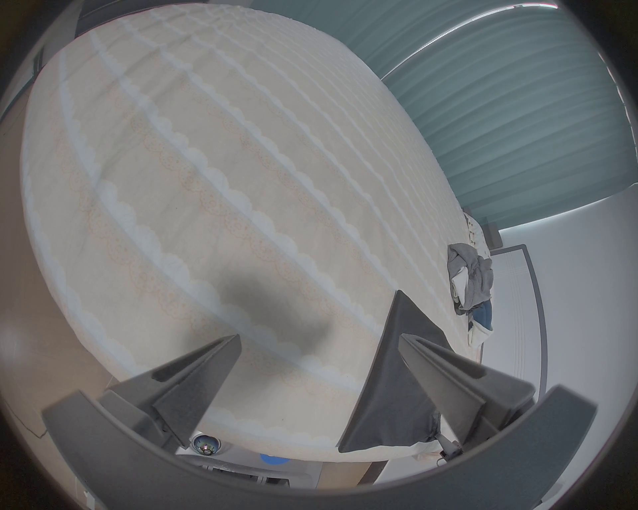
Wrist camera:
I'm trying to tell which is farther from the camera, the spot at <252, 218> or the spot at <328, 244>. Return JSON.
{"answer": "spot at <328, 244>"}
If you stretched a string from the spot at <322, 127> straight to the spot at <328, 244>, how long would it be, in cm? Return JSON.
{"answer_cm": 19.3}
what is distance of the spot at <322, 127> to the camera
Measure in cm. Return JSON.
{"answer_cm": 23.4}
